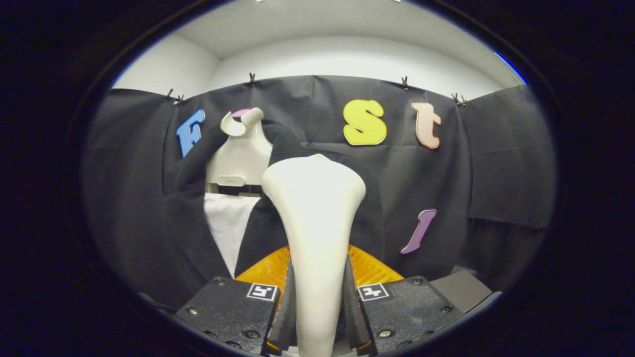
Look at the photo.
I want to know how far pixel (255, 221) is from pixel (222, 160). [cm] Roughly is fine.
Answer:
12 centimetres or so.
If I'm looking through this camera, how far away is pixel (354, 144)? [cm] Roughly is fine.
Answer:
It's 62 centimetres away.
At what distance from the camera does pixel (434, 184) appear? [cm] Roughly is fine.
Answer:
Somewhere near 64 centimetres.
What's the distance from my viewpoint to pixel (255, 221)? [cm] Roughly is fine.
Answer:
About 17 centimetres.
